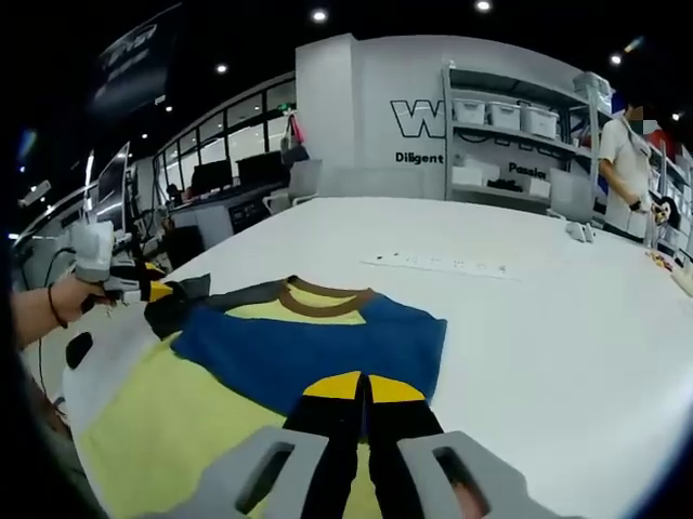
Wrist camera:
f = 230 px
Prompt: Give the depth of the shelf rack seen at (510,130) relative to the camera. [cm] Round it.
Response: It's 131 cm away.

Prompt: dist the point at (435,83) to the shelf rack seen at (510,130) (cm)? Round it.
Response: Roughly 106 cm.

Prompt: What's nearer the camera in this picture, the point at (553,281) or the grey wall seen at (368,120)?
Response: The point at (553,281) is closest.

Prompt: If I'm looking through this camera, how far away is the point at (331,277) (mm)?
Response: Its depth is about 360 mm.

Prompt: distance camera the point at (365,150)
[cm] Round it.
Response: Roughly 233 cm.

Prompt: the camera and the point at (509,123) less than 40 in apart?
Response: no

